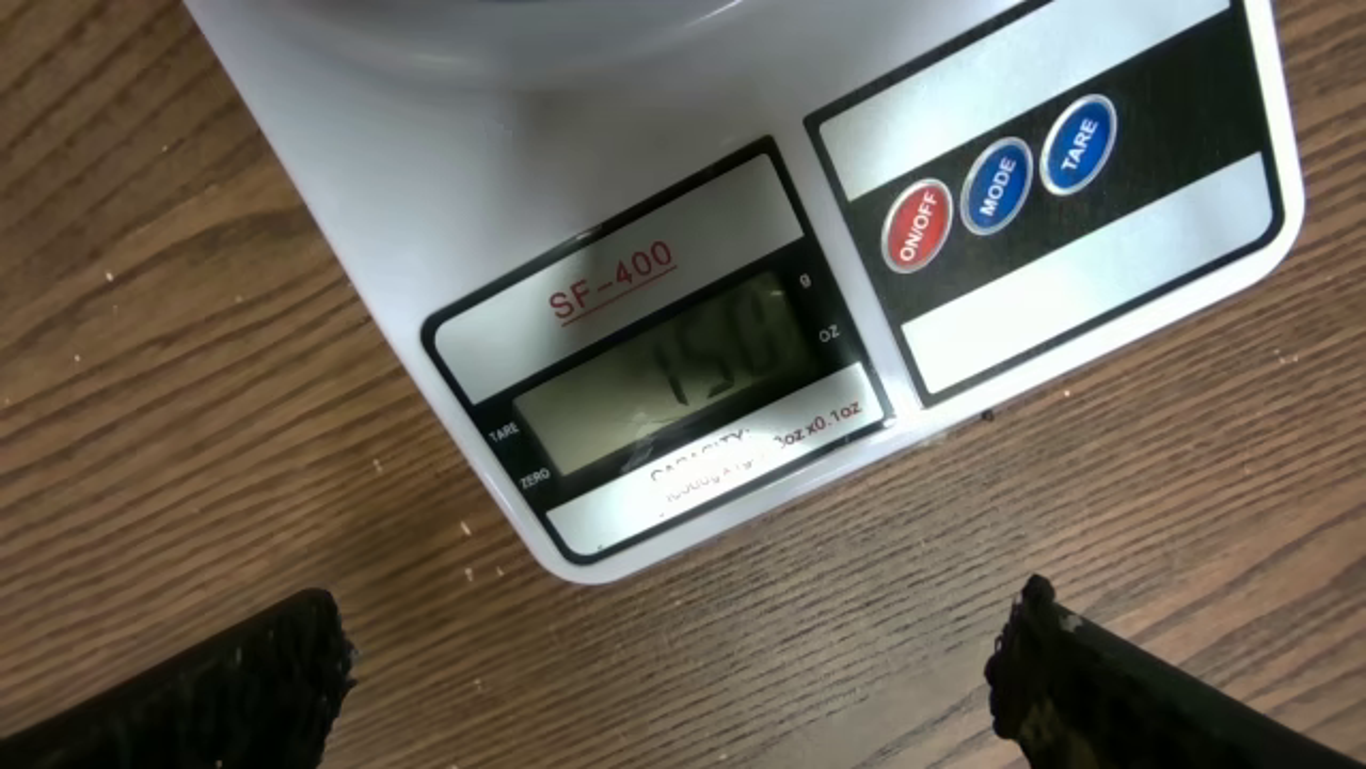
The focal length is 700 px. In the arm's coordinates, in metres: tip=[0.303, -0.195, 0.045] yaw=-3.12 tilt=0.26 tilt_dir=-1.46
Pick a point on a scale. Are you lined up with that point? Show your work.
Scale: at (733, 231)
Where the gripper would land: (686, 525)
Gap right in the image ≈ 0.007 m
Gap up in the image ≈ 0.055 m
Image right, in the arm's axes = (cos(yaw), sin(yaw)) = (cos(-3.12), sin(-3.12)) = (-1.000, -0.022)
Image up, in the arm's axes = (-sin(yaw), cos(yaw)) = (0.022, -1.000)
Move = gap right × image right + gap up × image up = 0.007 × (-1.000, -0.022) + 0.055 × (0.022, -1.000) = (-0.006, -0.055) m
New position = tip + move = (0.303, -0.195) + (-0.006, -0.055) = (0.297, -0.250) m
Distance to move = √((-0.006)² + (-0.055)²) = 0.055 m
Lined up (within 0.02 m)? 0.055 ≥ 0.02, so no
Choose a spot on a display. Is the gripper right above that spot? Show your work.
Display: at (728, 344)
Where the gripper would land: (686, 525)
Gap right in the image ≈ 0.007 m
Gap up in the image ≈ 0.035 m
Image right, in the arm's axes = (cos(yaw), sin(yaw)) = (cos(-3.12), sin(-3.12)) = (-1.000, -0.022)
Image up, in the arm's axes = (-sin(yaw), cos(yaw)) = (0.022, -1.000)
Move = gap right × image right + gap up × image up = 0.007 × (-1.000, -0.022) + 0.035 × (0.022, -1.000) = (-0.006, -0.035) m
New position = tip + move = (0.303, -0.195) + (-0.006, -0.035) = (0.297, -0.230) m
Distance to move = √((-0.006)² + (-0.035)²) = 0.036 m
Lined up (within 0.02 m)? 0.036 ≥ 0.02, so no
